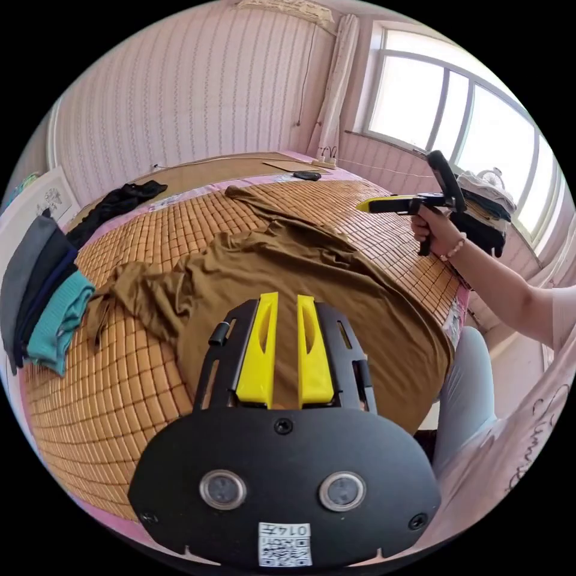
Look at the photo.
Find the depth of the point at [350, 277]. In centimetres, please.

36.1 centimetres or so.

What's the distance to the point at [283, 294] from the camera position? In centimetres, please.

The depth is 31.9 centimetres.

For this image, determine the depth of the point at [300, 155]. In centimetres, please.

Somewhere near 134.0 centimetres.

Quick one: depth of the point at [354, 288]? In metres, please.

0.347 metres, roughly.

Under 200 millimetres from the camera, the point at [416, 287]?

No

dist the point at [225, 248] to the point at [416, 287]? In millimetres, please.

Straight line: 511 millimetres.

